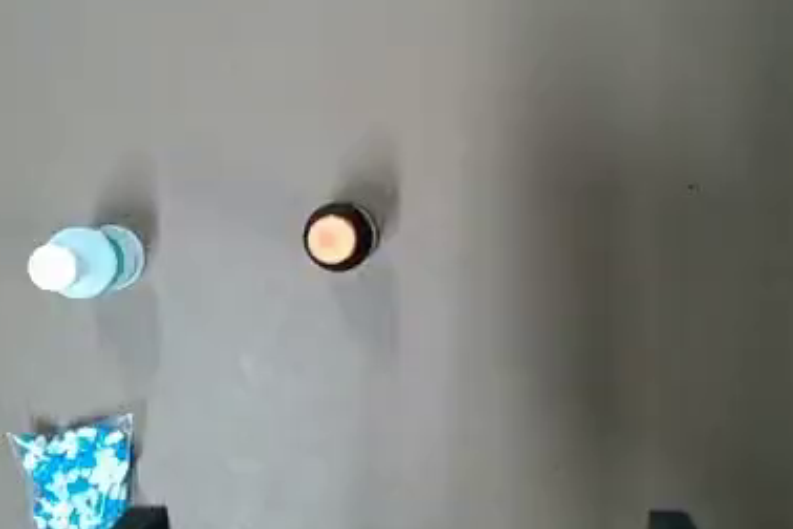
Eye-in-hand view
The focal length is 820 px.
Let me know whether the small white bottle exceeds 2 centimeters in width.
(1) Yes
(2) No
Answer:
1
